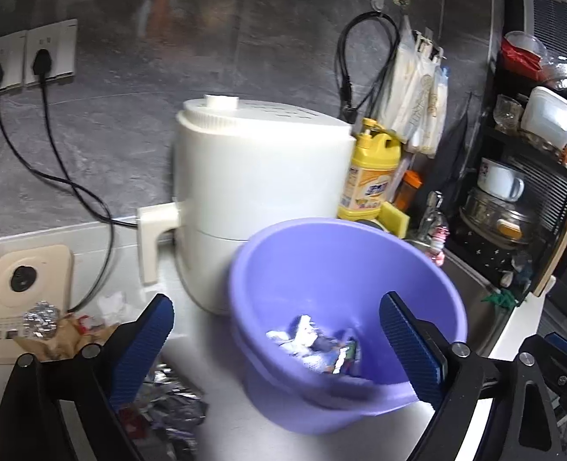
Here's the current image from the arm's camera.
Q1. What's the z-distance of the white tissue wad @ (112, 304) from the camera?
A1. About 299mm from the camera.

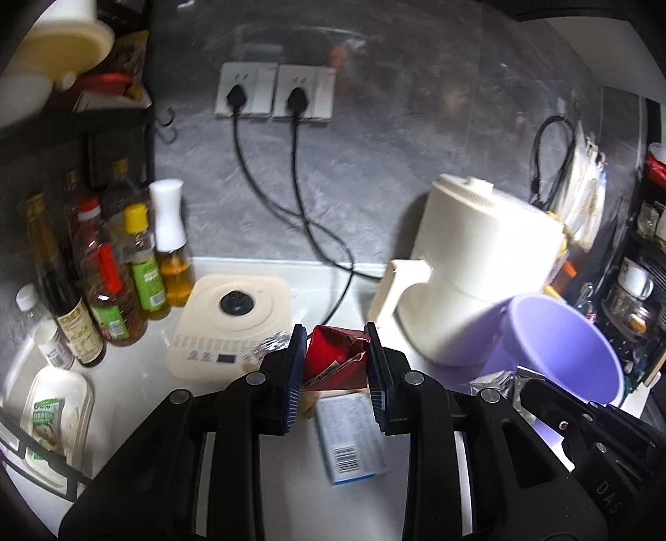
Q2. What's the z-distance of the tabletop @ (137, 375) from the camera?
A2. About 251mm from the camera.

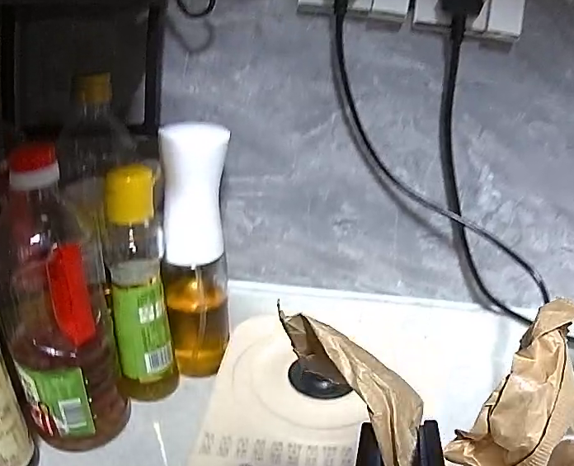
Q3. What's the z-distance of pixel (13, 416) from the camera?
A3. About 300mm from the camera.

